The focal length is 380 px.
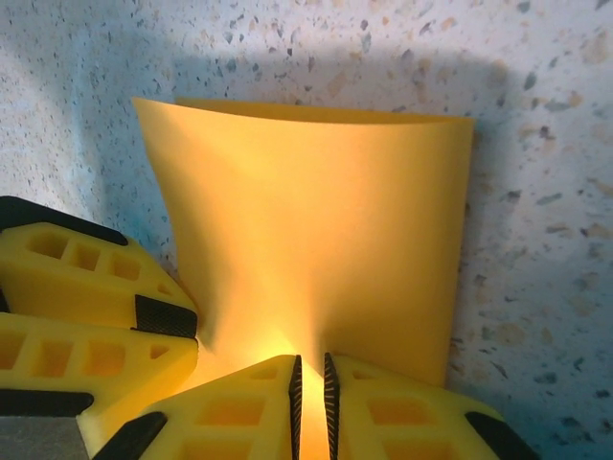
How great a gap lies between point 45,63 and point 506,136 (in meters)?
0.206

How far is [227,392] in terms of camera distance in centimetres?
7.0

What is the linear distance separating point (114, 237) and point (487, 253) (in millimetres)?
118

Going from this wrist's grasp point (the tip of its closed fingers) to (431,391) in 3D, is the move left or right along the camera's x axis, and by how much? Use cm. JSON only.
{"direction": "right", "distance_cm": 2.2}

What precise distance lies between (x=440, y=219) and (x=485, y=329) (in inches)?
0.89

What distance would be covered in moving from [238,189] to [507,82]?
0.211ft

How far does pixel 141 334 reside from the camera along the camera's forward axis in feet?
0.359

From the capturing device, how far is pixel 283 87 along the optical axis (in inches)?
3.54

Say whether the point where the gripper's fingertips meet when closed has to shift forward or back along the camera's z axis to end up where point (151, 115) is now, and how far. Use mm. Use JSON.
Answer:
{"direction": "forward", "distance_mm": 21}

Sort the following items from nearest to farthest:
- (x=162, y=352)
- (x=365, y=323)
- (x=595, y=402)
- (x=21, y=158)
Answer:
(x=595, y=402)
(x=365, y=323)
(x=162, y=352)
(x=21, y=158)

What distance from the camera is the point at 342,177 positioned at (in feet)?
0.253

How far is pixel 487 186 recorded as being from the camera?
0.066 m

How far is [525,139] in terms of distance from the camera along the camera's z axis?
2.39 inches

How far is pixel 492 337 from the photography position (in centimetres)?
7.0

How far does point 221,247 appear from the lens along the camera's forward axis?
11.1cm

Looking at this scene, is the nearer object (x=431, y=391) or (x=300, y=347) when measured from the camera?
(x=431, y=391)

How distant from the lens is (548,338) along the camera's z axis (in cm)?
6.4

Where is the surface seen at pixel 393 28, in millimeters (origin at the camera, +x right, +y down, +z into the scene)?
(16, -39, 71)

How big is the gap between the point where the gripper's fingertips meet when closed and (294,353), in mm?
10

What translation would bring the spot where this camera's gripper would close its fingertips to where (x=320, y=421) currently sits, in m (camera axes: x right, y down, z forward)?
(0.002, 0.016, 0.007)

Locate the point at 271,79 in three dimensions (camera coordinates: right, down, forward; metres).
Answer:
(-0.009, -0.038, 0.092)

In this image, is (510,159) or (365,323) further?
(365,323)

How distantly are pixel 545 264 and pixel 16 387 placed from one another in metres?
0.110

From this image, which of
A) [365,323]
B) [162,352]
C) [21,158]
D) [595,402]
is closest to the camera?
[595,402]

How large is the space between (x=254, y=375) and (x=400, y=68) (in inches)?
2.67

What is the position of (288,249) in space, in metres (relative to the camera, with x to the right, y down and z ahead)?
(-0.005, 0.004, 0.093)
